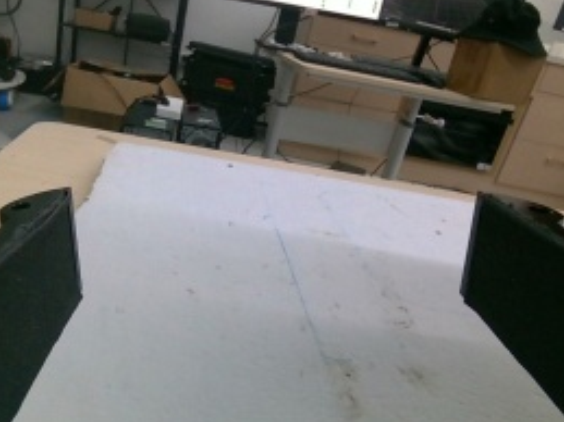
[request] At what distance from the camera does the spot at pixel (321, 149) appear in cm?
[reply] 220.2 centimeters
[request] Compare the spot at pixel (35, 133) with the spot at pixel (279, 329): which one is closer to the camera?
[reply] the spot at pixel (279, 329)
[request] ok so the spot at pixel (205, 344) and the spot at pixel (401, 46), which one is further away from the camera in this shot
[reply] the spot at pixel (401, 46)
